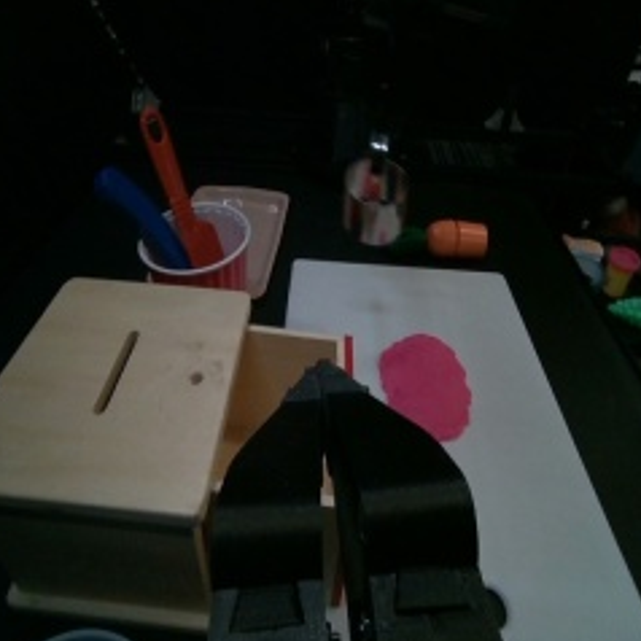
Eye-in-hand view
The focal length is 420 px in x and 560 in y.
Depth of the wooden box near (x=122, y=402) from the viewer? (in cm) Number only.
23.6

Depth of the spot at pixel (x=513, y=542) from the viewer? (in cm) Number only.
31.2

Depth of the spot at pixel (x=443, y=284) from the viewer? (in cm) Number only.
50.8

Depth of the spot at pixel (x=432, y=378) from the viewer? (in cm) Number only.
40.9

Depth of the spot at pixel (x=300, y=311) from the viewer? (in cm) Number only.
46.7

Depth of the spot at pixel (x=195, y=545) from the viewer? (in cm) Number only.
21.2

